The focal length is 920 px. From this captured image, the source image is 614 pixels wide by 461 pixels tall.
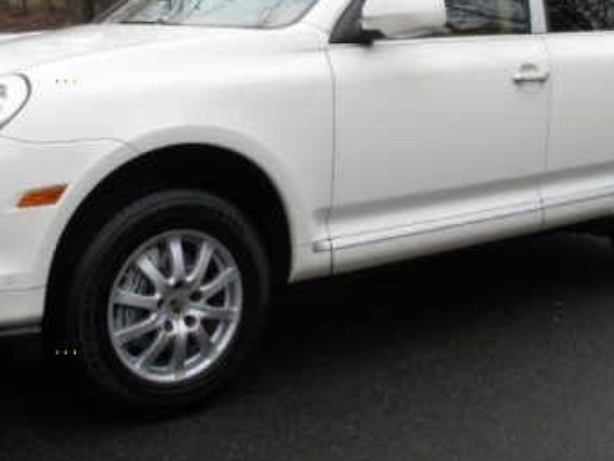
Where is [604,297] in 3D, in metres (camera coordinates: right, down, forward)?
(1.50, 0.33, 4.75)

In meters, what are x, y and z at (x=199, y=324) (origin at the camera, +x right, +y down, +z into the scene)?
(-0.38, 0.33, 3.24)

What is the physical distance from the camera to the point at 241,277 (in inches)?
130

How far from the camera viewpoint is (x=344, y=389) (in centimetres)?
359

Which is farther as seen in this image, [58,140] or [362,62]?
[362,62]

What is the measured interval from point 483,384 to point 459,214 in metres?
0.70

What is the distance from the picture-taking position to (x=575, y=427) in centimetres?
333

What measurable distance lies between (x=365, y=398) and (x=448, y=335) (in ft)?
2.64

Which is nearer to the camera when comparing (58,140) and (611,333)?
(58,140)

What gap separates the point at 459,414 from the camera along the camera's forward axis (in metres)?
3.40

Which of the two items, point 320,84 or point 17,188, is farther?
point 320,84

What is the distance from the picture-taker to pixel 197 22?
3.72 meters

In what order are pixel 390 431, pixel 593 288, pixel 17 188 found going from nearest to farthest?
pixel 17 188 → pixel 390 431 → pixel 593 288

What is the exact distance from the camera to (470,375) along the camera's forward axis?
148 inches

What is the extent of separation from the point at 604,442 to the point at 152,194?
1.74m

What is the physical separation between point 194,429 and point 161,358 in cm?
27

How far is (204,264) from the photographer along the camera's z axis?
3188 mm

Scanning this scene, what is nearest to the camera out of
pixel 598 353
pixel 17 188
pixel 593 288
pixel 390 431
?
pixel 17 188

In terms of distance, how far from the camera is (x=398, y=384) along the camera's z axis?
365 cm

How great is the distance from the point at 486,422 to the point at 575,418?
0.32m

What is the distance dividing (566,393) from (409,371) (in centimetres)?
60

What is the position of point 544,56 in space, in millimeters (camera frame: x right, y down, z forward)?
(1063, -778, 4112)

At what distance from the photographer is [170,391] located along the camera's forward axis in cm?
321
